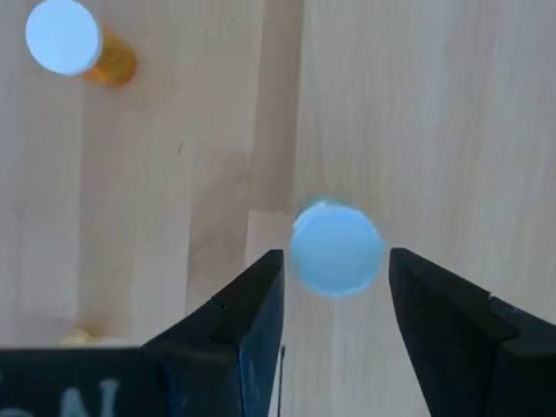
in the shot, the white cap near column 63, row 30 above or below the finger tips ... above
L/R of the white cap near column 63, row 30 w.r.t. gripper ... left
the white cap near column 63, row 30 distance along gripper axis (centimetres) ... 16.3
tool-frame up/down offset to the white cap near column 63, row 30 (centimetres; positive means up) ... 7.8
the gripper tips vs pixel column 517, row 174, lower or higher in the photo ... lower
